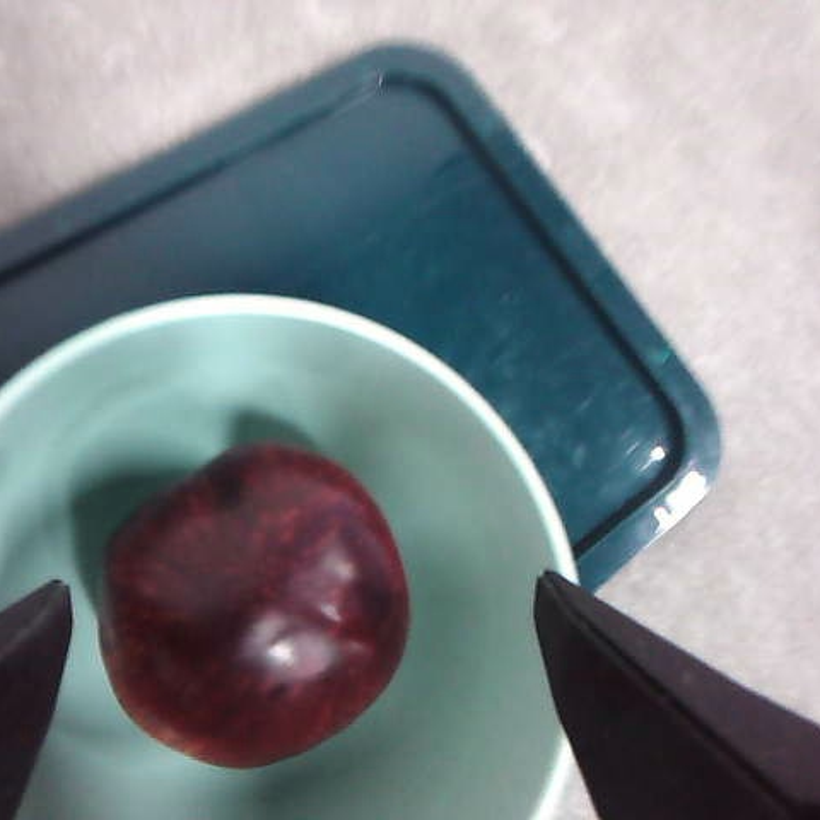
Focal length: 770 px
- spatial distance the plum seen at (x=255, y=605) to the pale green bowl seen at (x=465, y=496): 0.054 meters
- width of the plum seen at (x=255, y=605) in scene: 0.061 meters
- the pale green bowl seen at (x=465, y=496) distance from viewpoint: 0.165 meters
